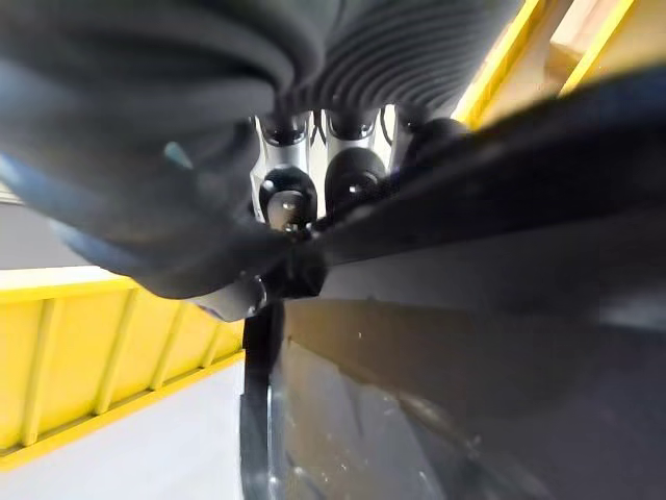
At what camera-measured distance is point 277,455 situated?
0.101 metres

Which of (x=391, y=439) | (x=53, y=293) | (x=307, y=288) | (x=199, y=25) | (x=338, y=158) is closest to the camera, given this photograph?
(x=199, y=25)

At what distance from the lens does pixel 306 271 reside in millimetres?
82

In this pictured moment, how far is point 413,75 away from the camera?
6.8 centimetres

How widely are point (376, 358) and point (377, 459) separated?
2.2cm

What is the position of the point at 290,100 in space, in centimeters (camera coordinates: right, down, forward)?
(-0.8, -3.9, 7.5)

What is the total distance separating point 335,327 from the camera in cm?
7.6

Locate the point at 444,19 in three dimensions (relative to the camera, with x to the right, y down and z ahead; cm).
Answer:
(2.1, -4.3, 5.4)

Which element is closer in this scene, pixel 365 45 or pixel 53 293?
pixel 365 45

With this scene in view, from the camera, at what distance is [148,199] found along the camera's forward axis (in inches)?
2.14

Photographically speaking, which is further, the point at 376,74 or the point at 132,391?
the point at 132,391

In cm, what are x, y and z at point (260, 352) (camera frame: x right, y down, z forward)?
(-2.1, 3.0, 10.4)

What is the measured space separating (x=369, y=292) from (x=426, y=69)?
0.049 m

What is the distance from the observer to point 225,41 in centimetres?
4.5

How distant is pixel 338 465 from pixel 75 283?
54.3cm

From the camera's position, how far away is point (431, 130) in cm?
8.8

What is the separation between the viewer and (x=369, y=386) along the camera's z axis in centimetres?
6.7

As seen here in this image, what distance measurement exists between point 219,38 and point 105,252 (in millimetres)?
49

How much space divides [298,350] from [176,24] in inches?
2.90

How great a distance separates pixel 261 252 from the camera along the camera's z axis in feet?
0.276

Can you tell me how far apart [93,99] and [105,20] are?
0.033 ft

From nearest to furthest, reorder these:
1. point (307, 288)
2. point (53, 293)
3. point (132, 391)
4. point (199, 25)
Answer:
point (199, 25)
point (307, 288)
point (53, 293)
point (132, 391)

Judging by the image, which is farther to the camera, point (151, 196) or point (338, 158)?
point (338, 158)
